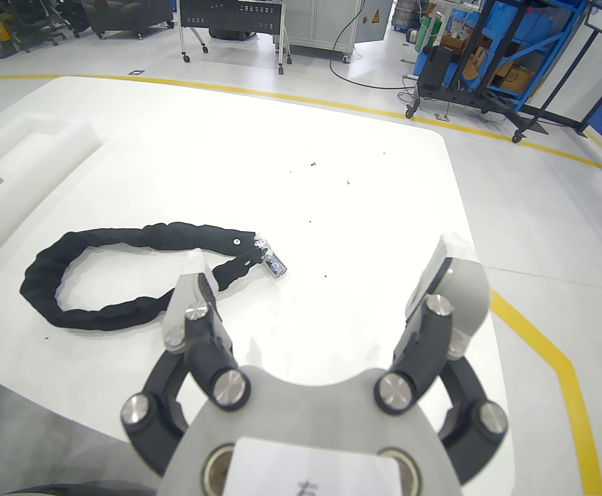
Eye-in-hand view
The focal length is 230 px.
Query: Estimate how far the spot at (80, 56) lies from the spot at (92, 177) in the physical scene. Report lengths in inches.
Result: ~159.9 in.
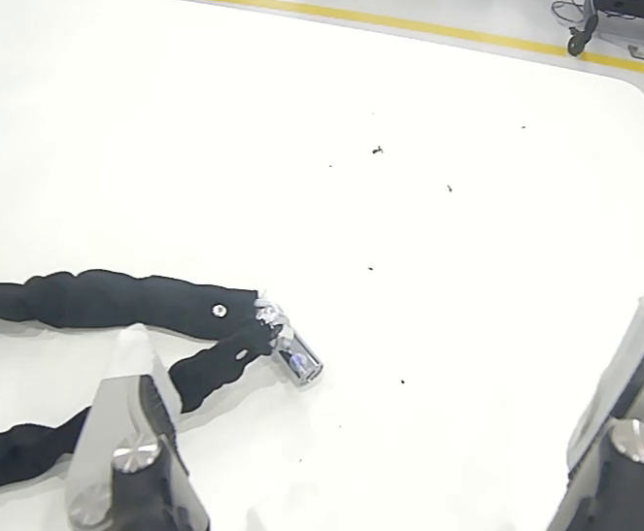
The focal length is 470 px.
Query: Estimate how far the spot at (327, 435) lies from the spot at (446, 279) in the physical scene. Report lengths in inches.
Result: ~5.3 in.
